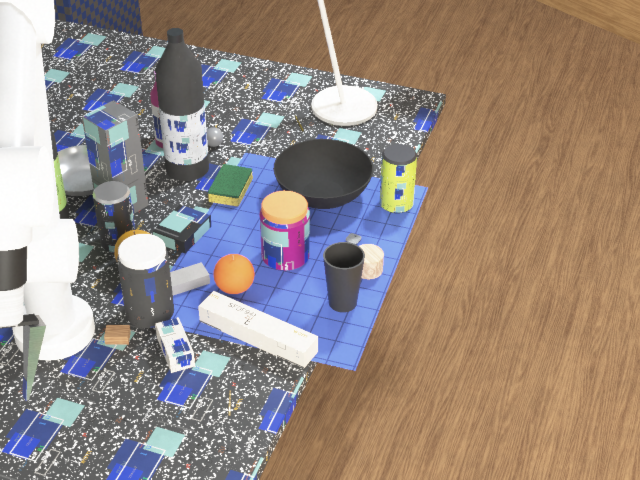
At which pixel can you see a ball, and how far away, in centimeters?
[214,137], 224.7 centimeters

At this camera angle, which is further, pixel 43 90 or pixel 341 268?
pixel 341 268

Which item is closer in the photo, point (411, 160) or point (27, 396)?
point (27, 396)

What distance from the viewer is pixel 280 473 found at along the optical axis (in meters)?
2.52

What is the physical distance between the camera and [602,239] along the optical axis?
10.393 ft

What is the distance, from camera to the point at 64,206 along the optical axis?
2.05 metres

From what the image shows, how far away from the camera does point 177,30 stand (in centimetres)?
202.0

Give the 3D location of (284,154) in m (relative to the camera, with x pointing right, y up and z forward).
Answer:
(-0.070, 0.168, 2.153)

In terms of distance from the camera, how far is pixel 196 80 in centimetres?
205.4

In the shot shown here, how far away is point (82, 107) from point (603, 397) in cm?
143.0

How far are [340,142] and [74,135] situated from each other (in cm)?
57.2

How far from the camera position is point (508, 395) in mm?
2706

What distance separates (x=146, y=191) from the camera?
2.10 meters

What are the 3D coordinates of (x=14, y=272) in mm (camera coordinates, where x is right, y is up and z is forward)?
(-387, -41, 1385)

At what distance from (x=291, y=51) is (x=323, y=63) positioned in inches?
5.62

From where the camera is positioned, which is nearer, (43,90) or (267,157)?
(43,90)

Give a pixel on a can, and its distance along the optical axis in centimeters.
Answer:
(113, 212), 194.8 centimeters

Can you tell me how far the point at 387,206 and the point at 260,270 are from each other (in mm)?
291

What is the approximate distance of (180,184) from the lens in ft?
7.13
